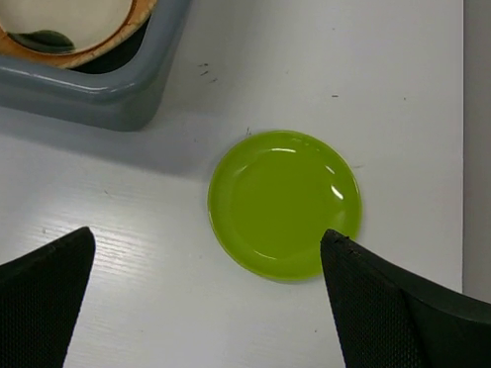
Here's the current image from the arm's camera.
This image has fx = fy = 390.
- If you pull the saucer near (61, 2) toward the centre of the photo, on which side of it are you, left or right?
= right
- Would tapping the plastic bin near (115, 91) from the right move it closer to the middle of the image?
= no
